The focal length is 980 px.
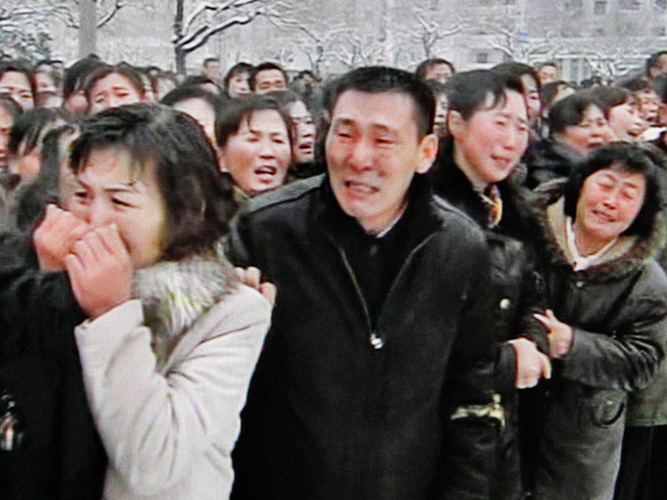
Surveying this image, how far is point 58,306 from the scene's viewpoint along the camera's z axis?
4.25 feet

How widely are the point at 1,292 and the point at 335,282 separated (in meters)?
0.54

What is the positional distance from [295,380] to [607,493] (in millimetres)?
1143

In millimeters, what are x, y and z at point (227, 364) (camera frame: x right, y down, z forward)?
(-153, 165, 1416)

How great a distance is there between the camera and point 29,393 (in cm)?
129

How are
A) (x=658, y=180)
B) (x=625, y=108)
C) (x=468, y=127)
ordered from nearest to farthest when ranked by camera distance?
(x=468, y=127) → (x=658, y=180) → (x=625, y=108)

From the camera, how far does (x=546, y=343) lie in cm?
213

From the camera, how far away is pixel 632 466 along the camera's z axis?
262cm

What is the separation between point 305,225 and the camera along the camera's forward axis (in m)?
1.66

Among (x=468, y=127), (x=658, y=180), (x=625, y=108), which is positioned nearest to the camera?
(x=468, y=127)

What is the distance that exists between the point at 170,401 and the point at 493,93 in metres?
1.14

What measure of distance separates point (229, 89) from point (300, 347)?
3.29 metres

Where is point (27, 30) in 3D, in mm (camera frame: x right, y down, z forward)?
(-1271, -913, 4095)

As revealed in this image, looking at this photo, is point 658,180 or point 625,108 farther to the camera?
point 625,108

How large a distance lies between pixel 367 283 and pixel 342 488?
0.34 metres

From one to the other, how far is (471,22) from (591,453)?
1.13 meters

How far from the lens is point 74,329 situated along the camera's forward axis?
128 centimetres

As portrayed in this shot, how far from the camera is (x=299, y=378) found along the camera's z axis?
1.62 m

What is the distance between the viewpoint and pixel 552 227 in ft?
7.76

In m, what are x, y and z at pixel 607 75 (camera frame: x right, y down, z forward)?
(1.11, -0.71, 4.00)

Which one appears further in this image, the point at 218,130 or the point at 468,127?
the point at 218,130

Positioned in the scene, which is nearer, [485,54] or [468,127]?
[468,127]

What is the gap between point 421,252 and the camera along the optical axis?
64.6 inches
